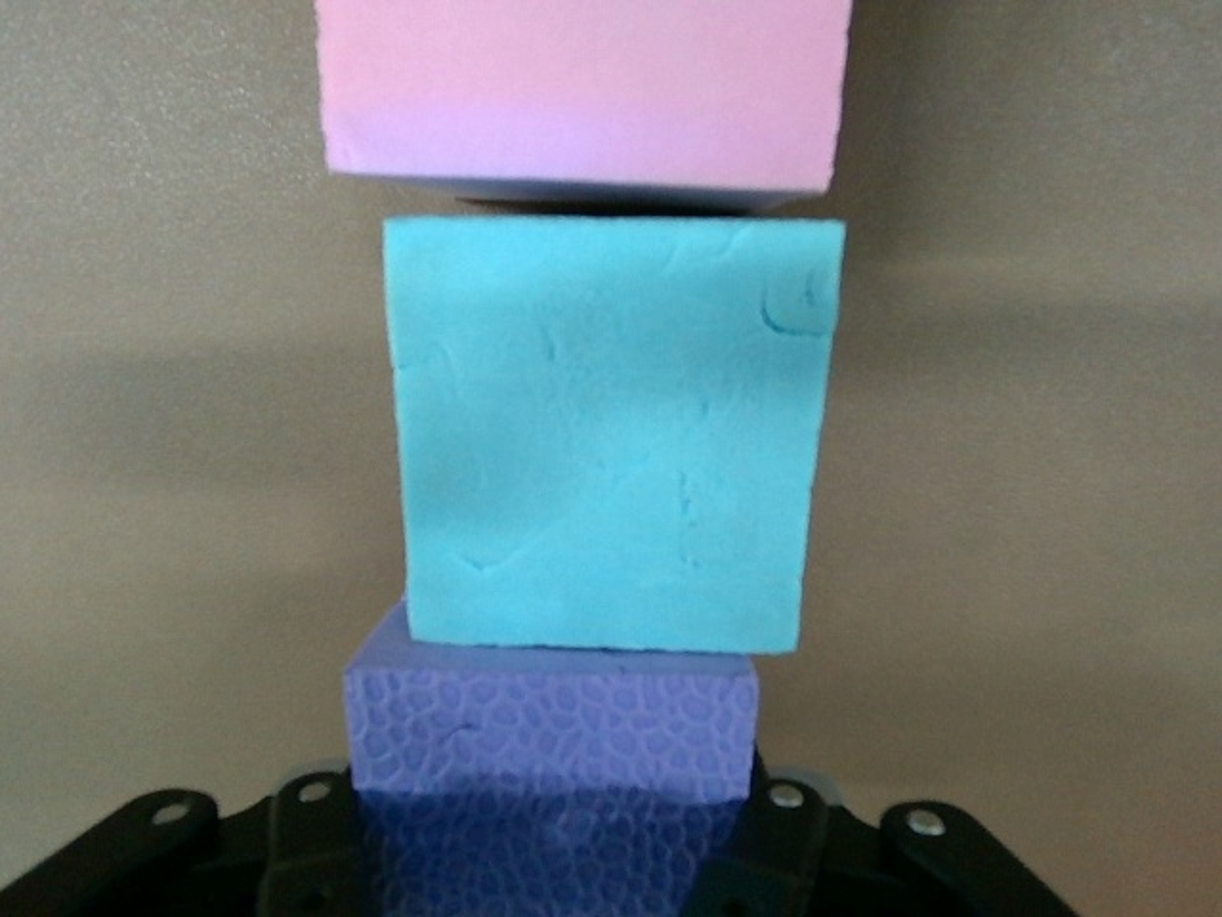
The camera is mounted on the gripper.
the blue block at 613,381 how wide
roughly 5.6 cm
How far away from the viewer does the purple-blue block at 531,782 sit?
roughly 10.9 cm
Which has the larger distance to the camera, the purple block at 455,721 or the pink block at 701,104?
the purple block
